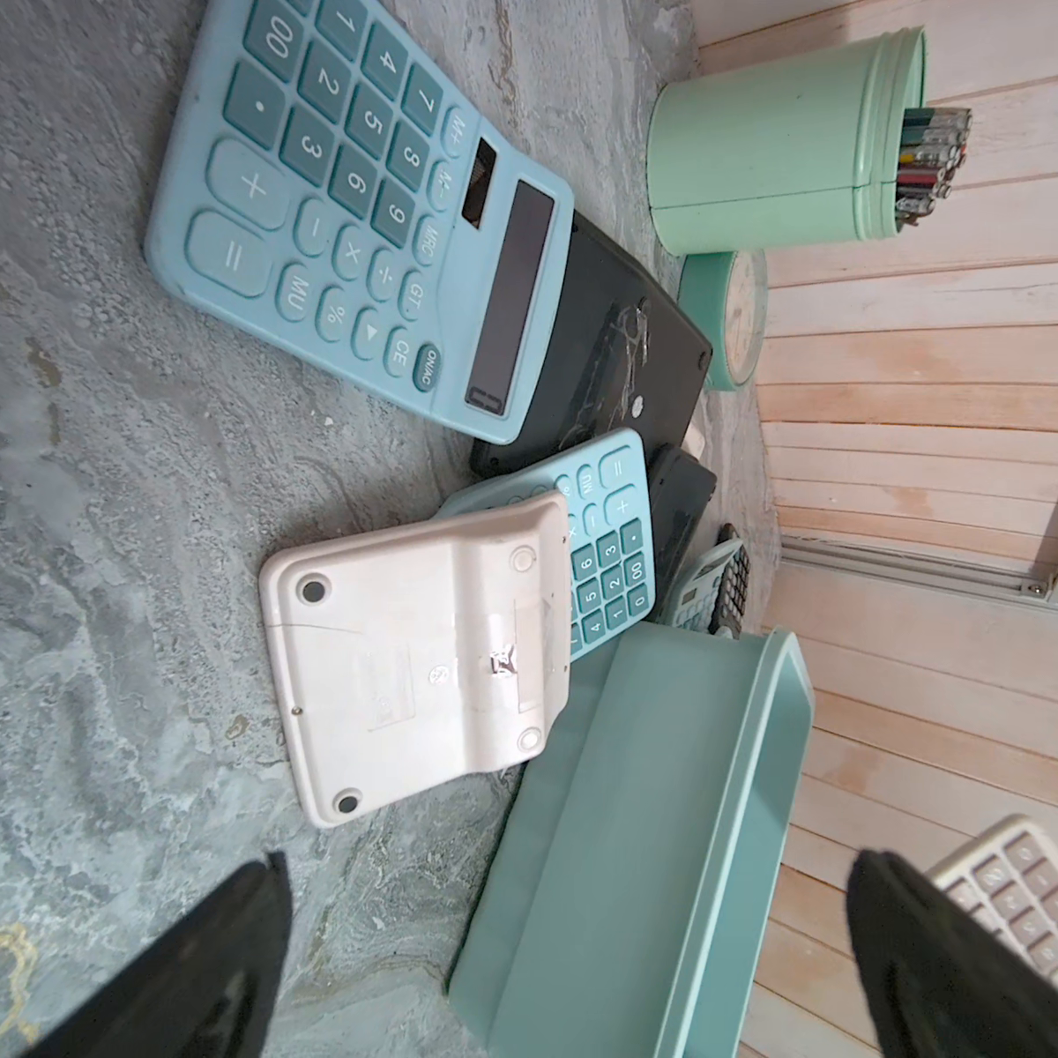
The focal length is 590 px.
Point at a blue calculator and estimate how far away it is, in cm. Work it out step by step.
Location: (357, 222)
Endpoints: (298, 356), (436, 66)
Size in pixels = √((436 - 298)² + (356 - 66)²) = 321 px
Real size ≈ 11.9 cm
Distance from the camera = focal length × real size / size in pixels = 590 × 11.9 / 321 = 21.9 cm
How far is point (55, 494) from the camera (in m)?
0.164
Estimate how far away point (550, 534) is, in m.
0.258
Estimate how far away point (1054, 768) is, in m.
0.738
